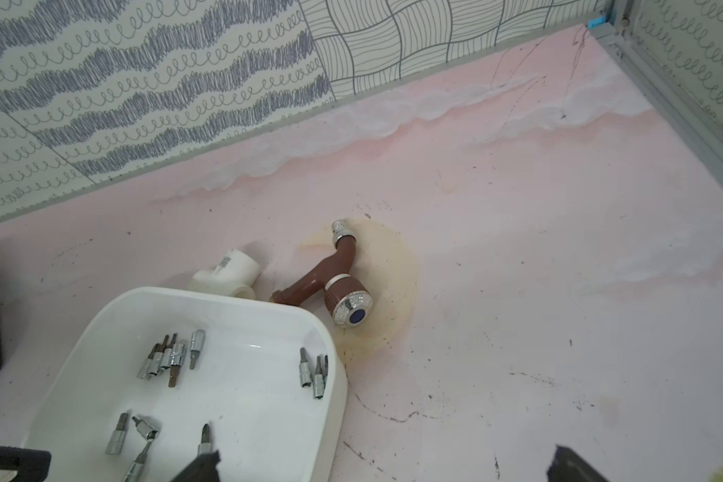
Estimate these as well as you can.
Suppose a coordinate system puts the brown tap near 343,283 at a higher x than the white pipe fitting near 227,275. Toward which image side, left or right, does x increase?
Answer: right
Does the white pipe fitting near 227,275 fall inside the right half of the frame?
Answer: no
